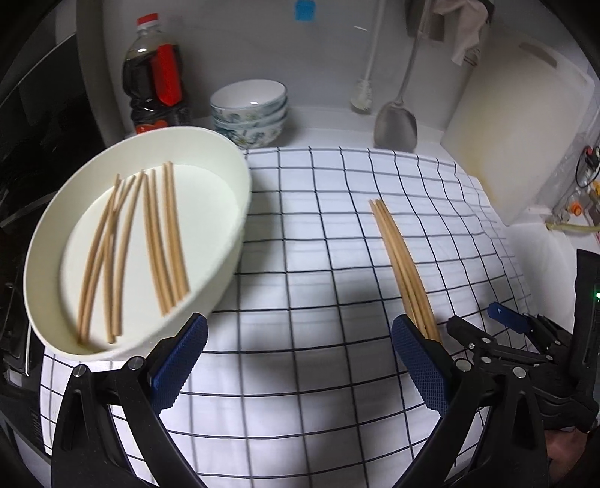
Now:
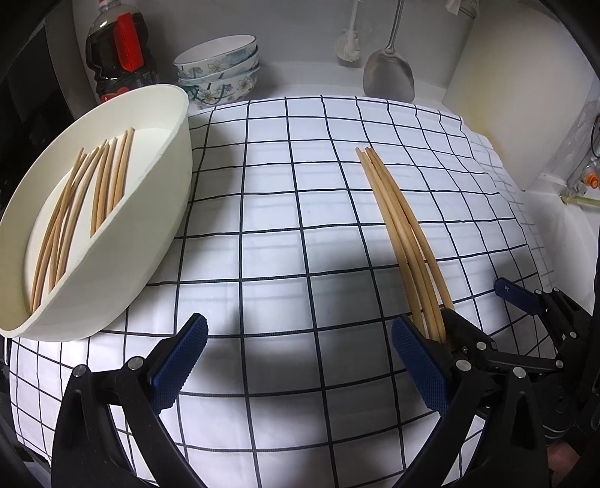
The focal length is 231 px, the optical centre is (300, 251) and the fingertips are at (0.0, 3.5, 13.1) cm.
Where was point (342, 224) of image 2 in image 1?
[360, 266]
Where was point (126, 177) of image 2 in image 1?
[177, 212]
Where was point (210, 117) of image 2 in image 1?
[245, 161]
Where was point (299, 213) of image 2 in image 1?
[329, 257]
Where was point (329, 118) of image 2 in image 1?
[347, 170]
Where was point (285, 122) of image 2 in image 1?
[311, 173]
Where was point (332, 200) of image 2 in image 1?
[352, 247]
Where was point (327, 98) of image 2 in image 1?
[345, 150]
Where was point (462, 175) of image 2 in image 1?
[453, 219]
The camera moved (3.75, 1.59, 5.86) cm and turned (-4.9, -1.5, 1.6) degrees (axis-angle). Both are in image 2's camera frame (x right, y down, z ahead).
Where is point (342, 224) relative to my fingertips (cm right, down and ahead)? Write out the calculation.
Same point in image 1: (360, 266)
Lens distortion: small
With the camera's turn undone = (360, 266) rotated by (4.9, 1.5, -1.6) degrees = (367, 244)
Parallax in x = 367 - 342 = 25 px
Pixels from centre = 367 - 300 = 67 px
Depth = (focal length · move right - pixels from centre · move ahead) / parallax = (231 · 3.75 - 67 · 5.86) / 25 = (866.25 - 392.62) / 25 = 473.63 / 25 = 18.9 cm
Right of the camera = (x - centre x) · depth / focal length = (342 - 300) · 18.9 / 231 = 3.4 cm
Down from the camera = (y - centre y) · depth / focal length = (224 - 251) · 18.9 / 231 = -2.2 cm
Offset = (right, down, depth) - fingertips = (3.4, -2.2, 18.9) - (0.0, 3.5, 13.1) = (3.4, -5.7, 5.8) cm
Is that point where the fingertips would close? no
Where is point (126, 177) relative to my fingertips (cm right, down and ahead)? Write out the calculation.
Same point in image 1: (177, 212)
Lens distortion: too large to triangulate
Depth ≈ 17.1 cm
Right of the camera ≈ -17.1 cm
Down from the camera ≈ -7.2 cm
Offset = (right, down, depth) - fingertips = (-17.1, -7.2, 17.1) - (0.0, 3.5, 13.1) = (-17.1, -10.7, 4.0) cm
Is that point where the fingertips would close? no
